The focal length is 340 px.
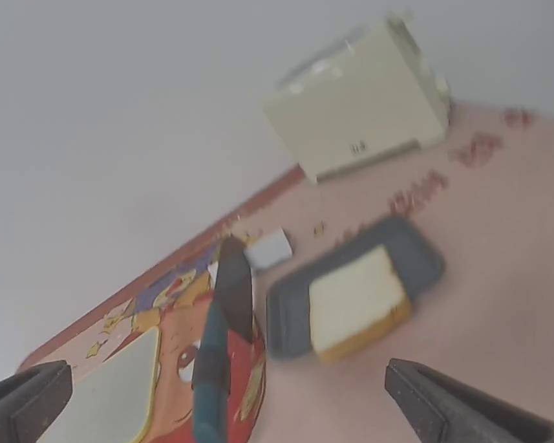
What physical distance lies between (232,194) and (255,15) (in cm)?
34.8

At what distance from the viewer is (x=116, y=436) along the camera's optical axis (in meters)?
0.299

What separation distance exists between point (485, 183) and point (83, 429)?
20.57 inches

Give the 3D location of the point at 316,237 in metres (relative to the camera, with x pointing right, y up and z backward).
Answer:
(0.047, -0.019, -0.400)

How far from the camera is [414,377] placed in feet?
0.292

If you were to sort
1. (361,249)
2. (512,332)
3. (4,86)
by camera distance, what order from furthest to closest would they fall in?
1. (4,86)
2. (361,249)
3. (512,332)

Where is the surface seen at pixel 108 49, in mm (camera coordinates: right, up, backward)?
(-311, 325, -532)

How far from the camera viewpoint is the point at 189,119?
60.3 cm

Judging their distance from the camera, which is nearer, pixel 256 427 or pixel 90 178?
pixel 256 427

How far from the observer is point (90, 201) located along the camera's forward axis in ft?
2.098

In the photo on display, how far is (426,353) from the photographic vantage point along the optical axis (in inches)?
8.07

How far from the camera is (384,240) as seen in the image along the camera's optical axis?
30.6cm

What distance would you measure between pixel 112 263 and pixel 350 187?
1.810ft

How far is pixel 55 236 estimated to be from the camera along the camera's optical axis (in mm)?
661

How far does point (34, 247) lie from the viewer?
66.5cm

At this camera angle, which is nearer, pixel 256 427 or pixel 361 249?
pixel 256 427

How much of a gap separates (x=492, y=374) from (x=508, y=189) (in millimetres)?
167

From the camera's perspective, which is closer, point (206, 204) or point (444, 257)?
point (444, 257)

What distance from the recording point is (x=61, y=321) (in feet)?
2.456

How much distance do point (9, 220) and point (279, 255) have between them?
0.667 m

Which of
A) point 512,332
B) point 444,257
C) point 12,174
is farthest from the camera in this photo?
point 12,174

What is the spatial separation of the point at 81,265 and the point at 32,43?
503mm

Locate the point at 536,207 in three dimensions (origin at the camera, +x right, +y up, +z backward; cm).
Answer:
(20.4, 0.8, -23.1)
